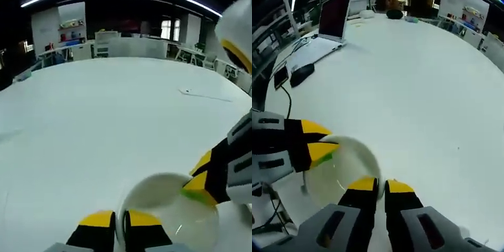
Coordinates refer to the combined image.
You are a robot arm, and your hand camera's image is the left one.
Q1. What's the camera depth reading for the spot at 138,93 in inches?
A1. 15.9 inches

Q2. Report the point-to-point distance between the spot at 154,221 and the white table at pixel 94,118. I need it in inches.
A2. 10.0 inches

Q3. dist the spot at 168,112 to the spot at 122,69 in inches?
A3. 15.2 inches

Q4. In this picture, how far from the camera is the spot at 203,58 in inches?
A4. 117.6 inches

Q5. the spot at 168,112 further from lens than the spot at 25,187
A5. yes

